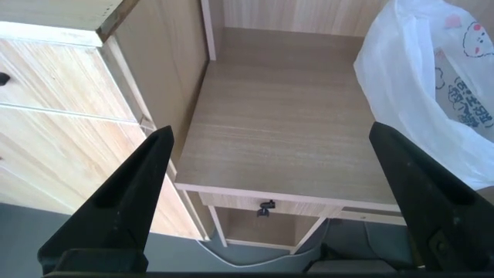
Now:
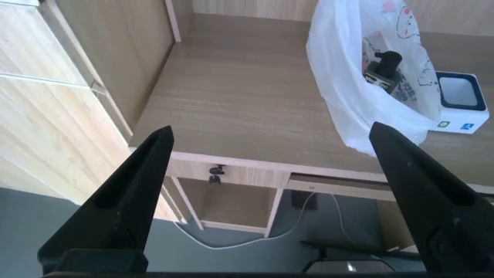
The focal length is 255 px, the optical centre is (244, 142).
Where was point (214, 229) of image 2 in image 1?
[237, 246]
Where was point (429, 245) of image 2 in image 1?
on the gripper
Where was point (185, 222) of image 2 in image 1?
[208, 239]
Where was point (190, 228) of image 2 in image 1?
[213, 246]
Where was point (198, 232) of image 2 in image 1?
[221, 249]
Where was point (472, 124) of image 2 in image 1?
out of view
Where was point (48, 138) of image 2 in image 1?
[79, 167]
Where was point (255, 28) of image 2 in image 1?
[292, 43]
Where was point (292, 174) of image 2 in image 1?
[344, 207]
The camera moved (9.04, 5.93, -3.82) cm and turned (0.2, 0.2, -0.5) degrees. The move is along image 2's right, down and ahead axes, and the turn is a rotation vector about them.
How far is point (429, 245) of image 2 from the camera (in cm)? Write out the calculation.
In image 1: it moves with the camera, so can't triangulate
Depth by eye ≈ 8.6 cm
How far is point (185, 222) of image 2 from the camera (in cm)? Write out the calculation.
In image 1: (208, 239)
Lens distortion: small
Corrected for the turn = (208, 239) rotated by (-0.2, -0.2, 0.5) degrees = (206, 240)
Parallax in x = 206 - 185 = 21 px
Pixels from centre = 206 - 244 = -38 px
Depth = (focal length × move right - pixels from centre × move ahead) / parallax = (255 × 9.04 - (-38) × (-3.82)) / 21 = (2305.2 - 145.16) / 21 = 2160.04 / 21 = 102.9 cm
